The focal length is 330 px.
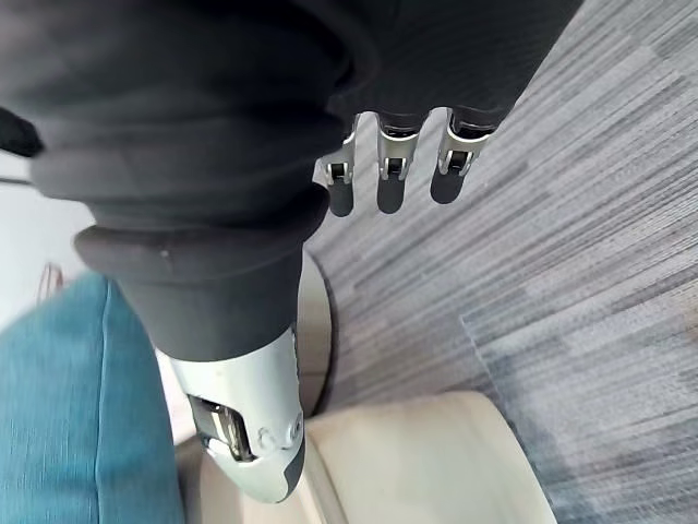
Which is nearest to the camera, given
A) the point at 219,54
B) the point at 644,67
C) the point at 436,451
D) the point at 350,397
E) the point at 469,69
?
the point at 219,54

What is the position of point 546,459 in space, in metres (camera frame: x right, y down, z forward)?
(0.324, 0.288, 0.513)

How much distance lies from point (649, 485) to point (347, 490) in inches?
18.17

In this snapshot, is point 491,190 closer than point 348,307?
Yes

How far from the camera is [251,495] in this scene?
83 mm

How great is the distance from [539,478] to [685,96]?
626 mm

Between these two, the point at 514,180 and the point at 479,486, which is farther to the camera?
the point at 514,180

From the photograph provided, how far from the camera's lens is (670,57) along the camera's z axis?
0.50 m

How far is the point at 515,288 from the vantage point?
0.59 meters

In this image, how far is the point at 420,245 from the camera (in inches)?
28.85

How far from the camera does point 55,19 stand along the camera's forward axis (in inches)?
1.31

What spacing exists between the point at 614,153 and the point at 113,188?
0.70 metres

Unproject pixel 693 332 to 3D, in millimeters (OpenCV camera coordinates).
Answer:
(476, 77, 433)

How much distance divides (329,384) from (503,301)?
454 mm

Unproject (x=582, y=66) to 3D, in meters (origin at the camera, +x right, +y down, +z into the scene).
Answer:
(0.435, -0.374, 0.582)

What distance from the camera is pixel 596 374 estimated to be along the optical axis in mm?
494

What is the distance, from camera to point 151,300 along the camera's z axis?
57 mm

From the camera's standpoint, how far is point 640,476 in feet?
1.45

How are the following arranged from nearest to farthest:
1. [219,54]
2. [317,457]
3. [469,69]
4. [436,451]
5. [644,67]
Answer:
[219,54]
[469,69]
[317,457]
[436,451]
[644,67]

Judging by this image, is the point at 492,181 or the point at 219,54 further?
the point at 492,181

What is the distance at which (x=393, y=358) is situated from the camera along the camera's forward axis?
0.72 m

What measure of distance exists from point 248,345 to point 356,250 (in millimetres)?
793

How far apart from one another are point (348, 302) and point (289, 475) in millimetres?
752
